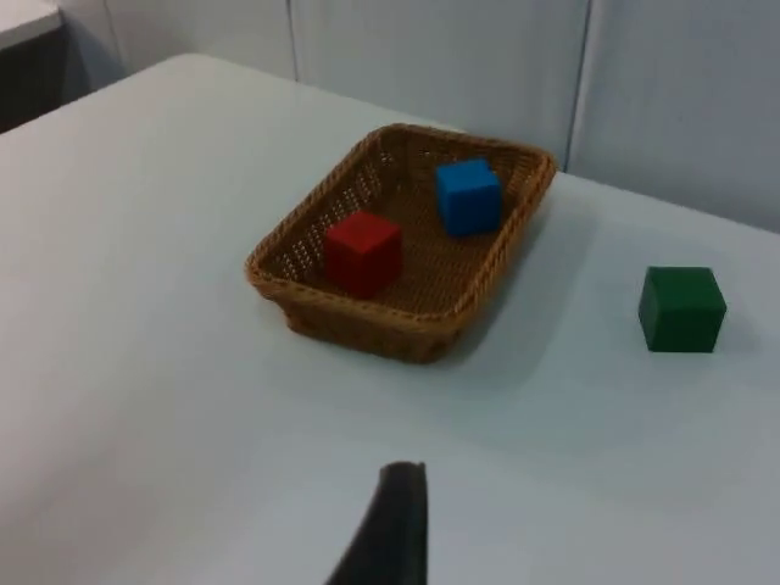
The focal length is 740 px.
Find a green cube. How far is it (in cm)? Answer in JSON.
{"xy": [681, 308], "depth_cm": 56.0}
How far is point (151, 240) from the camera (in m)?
0.74
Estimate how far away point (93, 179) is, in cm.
83.3
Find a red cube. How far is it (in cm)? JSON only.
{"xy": [363, 252], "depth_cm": 60.6}
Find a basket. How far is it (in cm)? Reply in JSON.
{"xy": [367, 330], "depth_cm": 57.2}
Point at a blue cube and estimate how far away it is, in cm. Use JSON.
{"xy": [469, 196], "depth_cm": 67.8}
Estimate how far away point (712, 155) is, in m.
0.74
